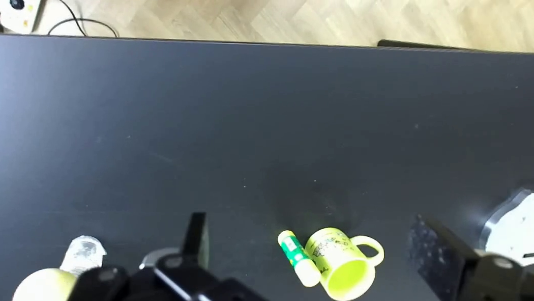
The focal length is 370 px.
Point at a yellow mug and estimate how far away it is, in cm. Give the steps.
Location: (346, 266)
Opposite edges: (334, 228), (364, 292)
Span in pixels = √((364 - 334)² + (292 - 228)²) = 71 px
Real span ≈ 11.6 cm
Depth = focal length × real span / span in pixels = 370 × 11.6 / 71 = 60.5 cm
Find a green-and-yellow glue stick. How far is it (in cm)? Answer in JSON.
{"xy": [307, 271], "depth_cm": 56.8}
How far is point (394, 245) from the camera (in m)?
0.731
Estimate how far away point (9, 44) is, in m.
0.437
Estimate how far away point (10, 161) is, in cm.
49.2
